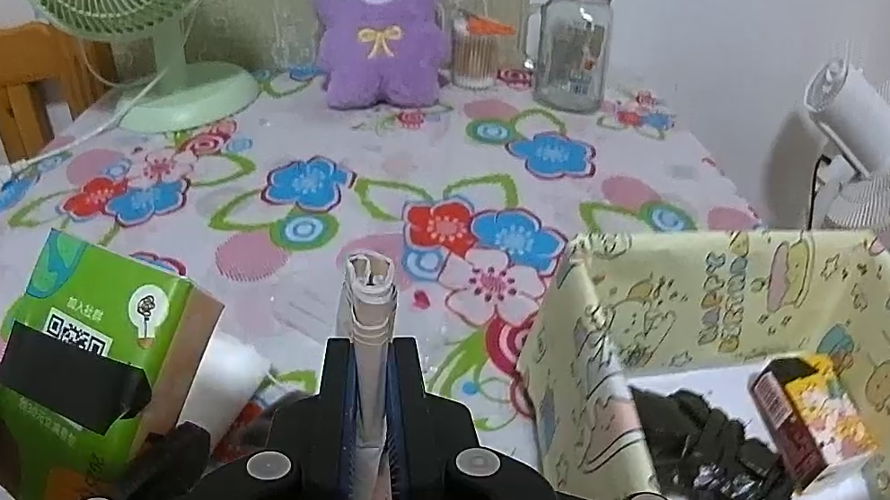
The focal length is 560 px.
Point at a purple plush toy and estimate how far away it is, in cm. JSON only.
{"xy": [381, 23], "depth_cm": 54.3}
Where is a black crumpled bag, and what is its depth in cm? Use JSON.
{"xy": [704, 454], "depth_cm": 18.0}
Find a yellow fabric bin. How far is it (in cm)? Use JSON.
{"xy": [677, 311], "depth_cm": 22.9}
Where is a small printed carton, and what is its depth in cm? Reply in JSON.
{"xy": [812, 423], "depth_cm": 18.8}
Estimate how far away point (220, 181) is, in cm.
46.1
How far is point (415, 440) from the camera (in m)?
0.081
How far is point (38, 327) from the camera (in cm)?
12.1
